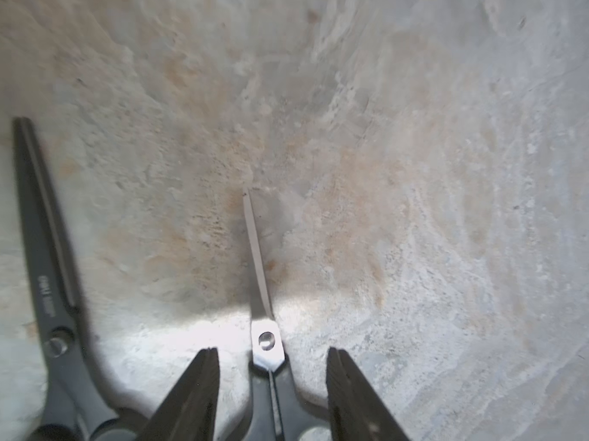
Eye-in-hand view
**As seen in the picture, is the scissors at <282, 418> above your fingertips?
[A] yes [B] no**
B

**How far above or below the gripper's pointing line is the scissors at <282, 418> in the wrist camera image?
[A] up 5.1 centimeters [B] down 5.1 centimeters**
B

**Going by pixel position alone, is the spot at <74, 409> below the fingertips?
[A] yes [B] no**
A

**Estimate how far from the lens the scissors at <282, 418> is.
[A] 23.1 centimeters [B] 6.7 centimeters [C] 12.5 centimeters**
C

